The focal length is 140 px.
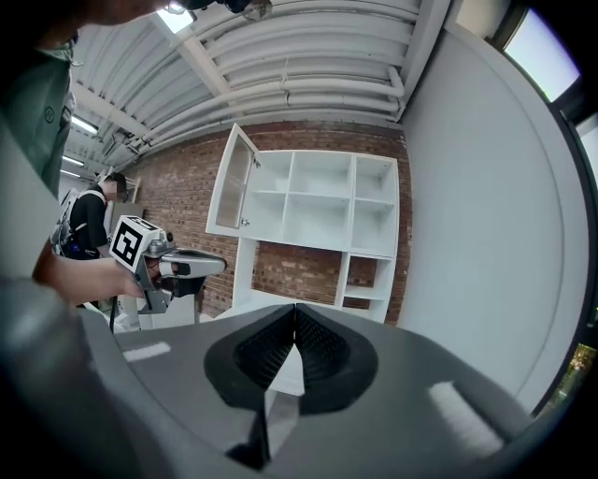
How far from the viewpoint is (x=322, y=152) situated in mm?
886

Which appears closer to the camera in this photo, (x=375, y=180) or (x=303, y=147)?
(x=375, y=180)

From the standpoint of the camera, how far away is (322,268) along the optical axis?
1.144m

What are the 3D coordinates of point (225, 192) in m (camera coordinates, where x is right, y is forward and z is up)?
(-0.396, 0.730, 0.236)

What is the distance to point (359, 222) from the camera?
3.410ft

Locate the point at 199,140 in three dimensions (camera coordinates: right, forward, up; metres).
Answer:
(-1.308, 1.492, 1.262)

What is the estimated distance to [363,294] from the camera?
817 mm

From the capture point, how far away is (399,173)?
1.094 meters

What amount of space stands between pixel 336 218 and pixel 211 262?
3.232ft

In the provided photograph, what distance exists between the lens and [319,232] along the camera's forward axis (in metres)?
1.087

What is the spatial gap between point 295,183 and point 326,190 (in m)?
0.258

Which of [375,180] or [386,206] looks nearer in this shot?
[386,206]

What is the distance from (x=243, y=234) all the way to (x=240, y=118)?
1.309m

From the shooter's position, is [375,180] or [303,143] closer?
[375,180]

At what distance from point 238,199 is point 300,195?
39.2 cm

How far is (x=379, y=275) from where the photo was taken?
898mm

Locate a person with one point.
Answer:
[89,220]

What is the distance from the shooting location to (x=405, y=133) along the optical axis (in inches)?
42.00
